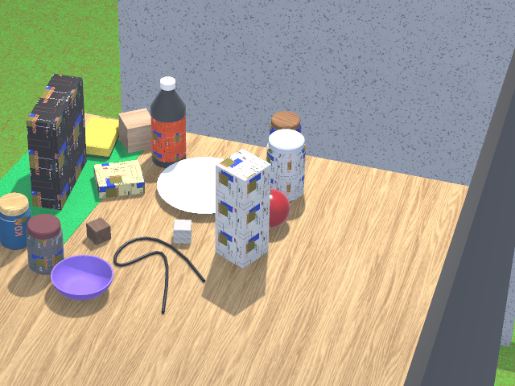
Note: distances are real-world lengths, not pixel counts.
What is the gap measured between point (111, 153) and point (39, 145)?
0.258 m

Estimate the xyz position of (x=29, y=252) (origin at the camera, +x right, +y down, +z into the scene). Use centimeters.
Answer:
(-41.5, 10.9, 298.0)

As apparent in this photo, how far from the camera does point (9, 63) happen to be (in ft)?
15.813

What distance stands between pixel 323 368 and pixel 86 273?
48.6 cm

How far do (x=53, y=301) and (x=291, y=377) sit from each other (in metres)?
0.463

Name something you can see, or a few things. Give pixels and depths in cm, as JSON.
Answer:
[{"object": "block", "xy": [98, 231], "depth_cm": 305.6}, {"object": "bottle", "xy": [167, 125], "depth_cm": 321.1}]

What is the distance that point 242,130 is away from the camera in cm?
373.5

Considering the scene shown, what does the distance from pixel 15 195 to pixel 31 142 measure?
0.359ft

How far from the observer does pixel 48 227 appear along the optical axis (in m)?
2.953

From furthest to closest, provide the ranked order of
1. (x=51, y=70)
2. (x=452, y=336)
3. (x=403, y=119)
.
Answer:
(x=51, y=70) → (x=403, y=119) → (x=452, y=336)

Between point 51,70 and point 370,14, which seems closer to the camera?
point 370,14

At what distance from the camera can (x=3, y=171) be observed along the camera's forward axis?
439.0cm

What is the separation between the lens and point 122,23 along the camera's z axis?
3660 mm

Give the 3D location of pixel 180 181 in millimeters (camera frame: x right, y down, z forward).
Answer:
(-151, -23, 3232)

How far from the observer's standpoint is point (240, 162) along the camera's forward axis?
2.947 metres

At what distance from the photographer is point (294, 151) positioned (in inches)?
122.94

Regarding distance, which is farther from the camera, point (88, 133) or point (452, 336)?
point (88, 133)

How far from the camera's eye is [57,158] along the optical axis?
3.079 metres
